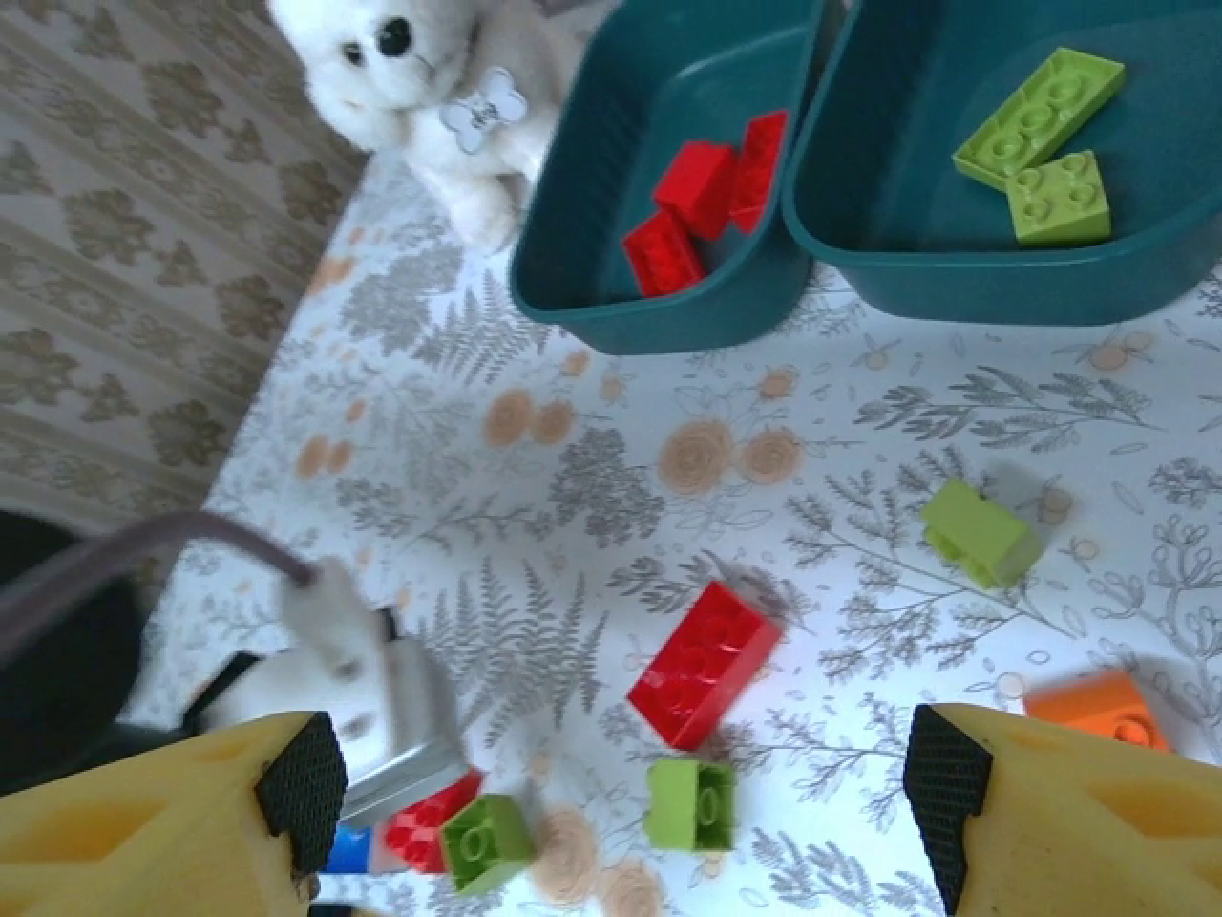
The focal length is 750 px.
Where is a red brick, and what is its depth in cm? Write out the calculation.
Position in the image: (703, 663)
Endpoints: (656, 732), (749, 606)
Size in pixels = sqrt((749 - 656)^2 + (732 - 606)^2) = 157 px
Physical size: about 6.4 cm
Distance from the camera = focal length * physical size / size in pixels = 750 * 6.4 / 157 = 30.6 cm
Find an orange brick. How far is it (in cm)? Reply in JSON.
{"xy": [1096, 707], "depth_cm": 21.9}
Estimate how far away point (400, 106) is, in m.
0.448
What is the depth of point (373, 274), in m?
0.658
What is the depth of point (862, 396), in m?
0.334
